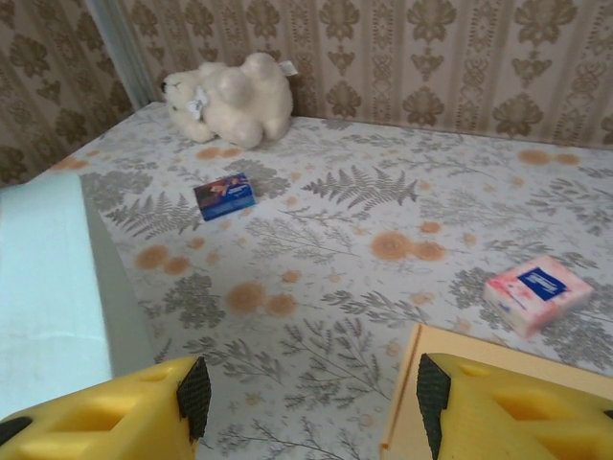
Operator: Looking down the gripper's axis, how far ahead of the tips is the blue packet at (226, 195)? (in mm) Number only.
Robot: 396
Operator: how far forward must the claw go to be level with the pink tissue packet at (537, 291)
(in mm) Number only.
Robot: 203
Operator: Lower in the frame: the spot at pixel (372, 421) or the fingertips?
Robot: The spot at pixel (372, 421).
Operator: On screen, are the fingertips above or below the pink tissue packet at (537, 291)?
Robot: Below.
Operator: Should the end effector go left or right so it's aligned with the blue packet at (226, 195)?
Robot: left
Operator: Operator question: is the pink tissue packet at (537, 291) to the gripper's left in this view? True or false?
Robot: False.
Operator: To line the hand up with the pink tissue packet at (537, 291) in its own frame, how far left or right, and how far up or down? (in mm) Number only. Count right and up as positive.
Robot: [203, -117]
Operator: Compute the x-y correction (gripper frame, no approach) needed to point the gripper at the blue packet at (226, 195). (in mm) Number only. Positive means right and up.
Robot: [-107, -96]
